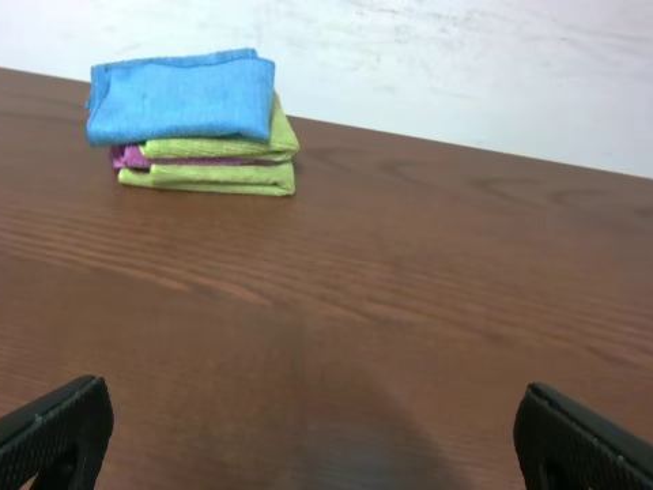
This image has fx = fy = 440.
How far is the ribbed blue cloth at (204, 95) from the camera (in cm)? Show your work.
Physical span ≈ 17.0 cm
Opposite edges: (89, 99), (273, 94)
Span in pixels = √((273 - 89)² + (99 - 94)²) = 184 px
Distance from the camera = focal length · physical span / span in pixels = 440 · 17.0 / 184 = 40.7 cm
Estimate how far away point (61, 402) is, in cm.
7.8
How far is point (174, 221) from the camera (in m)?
0.39
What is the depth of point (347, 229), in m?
0.41
